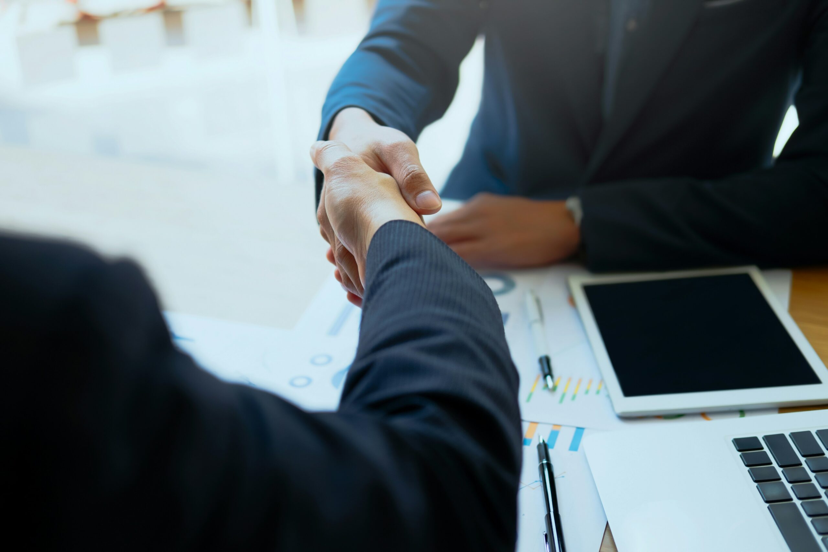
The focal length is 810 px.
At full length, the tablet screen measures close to 194 millimetres.
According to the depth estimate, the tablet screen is 737 millimetres from the camera.
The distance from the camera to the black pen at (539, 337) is 752 millimetres.
